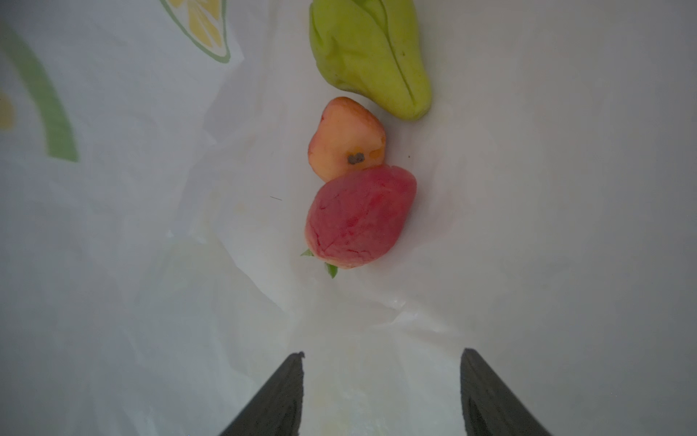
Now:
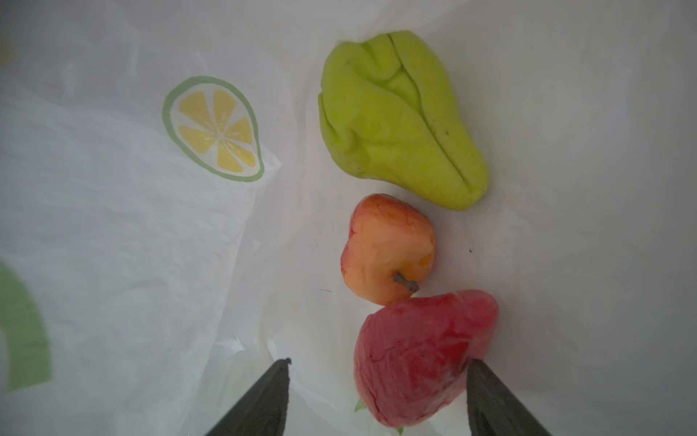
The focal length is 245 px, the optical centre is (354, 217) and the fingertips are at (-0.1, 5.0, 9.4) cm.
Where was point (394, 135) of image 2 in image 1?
[363, 48]
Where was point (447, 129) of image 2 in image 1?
[404, 51]
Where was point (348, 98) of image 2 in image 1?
[331, 8]
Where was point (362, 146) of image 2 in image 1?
[339, 54]
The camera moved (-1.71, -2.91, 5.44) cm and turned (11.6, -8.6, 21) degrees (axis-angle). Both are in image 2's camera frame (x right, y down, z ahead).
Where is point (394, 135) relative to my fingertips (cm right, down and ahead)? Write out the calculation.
Match in image 1: (363, 48)
Lens distortion: small, but non-square pixels can throw off triangulation
Depth ≈ 9.9 cm
Right of the camera ≈ 1.6 cm
Down from the camera ≈ -3.1 cm
From the fingertips = (right, down, depth) - fingertips = (1.6, -3.1, 9.9) - (-0.1, 5.0, 9.4) = (1.7, -8.1, 0.5) cm
Between the fingers? no
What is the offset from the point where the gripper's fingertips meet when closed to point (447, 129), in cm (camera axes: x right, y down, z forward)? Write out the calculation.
Match in image 1: (404, 51)
Lens distortion: small
With the camera's turn undone = (404, 51) rotated by (-11.6, 8.6, -21) degrees = (385, 100)
Disparity in x = 385 - 447 = -62 px
Pixels from centre = 385 - 354 = 31 px
Depth = (focal length * move right - pixels from centre * move ahead) / disparity = (245 * (-1.71) - 31 * 5.44) / (-62) = (-418.95 - 168.64) / (-62) = -587.59 / (-62) = 9.5 cm
Right of the camera ≈ 3.6 cm
Down from the camera ≈ -3.2 cm
From the fingertips = (right, down, depth) - fingertips = (3.6, -3.2, 9.5) - (-0.1, 5.0, 9.4) = (3.7, -8.2, 0.1) cm
Between the fingers? no
